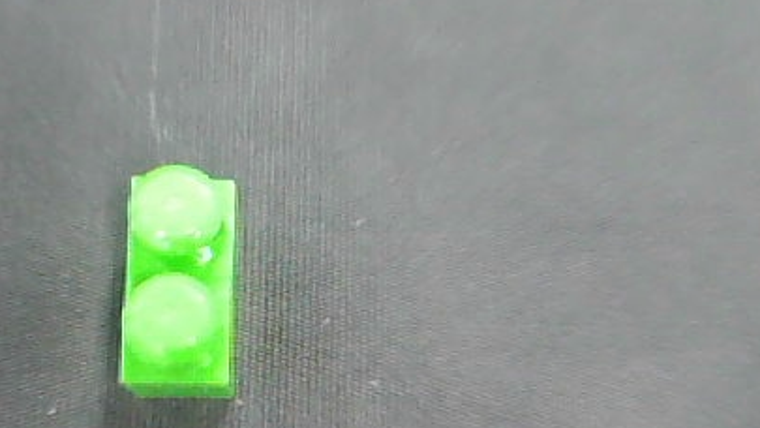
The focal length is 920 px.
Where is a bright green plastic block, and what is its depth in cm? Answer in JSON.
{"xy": [182, 220], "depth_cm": 26.1}
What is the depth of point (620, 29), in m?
0.332
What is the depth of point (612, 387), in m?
0.305
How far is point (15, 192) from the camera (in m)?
0.309
